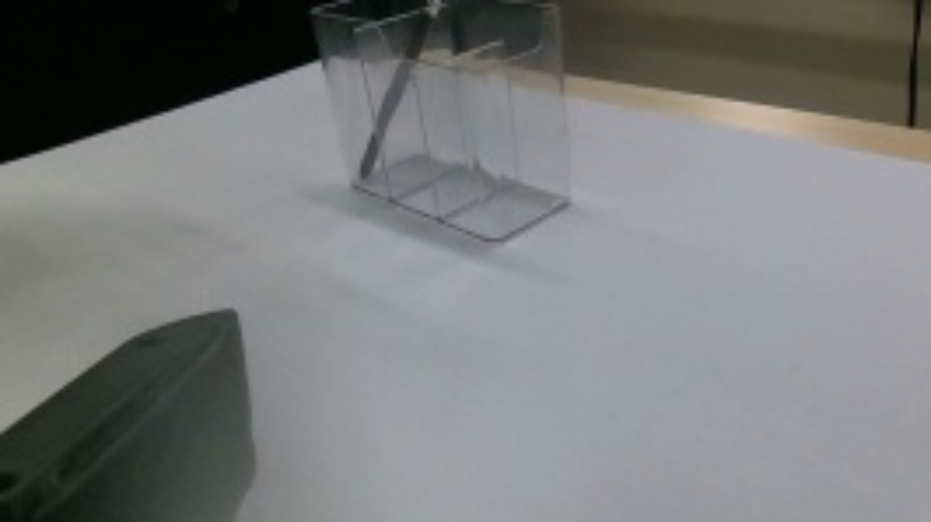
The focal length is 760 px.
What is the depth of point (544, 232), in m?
0.37
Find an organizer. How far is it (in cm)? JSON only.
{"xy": [460, 138], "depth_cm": 34.6}
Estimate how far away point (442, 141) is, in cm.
35.6
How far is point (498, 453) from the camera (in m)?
0.25
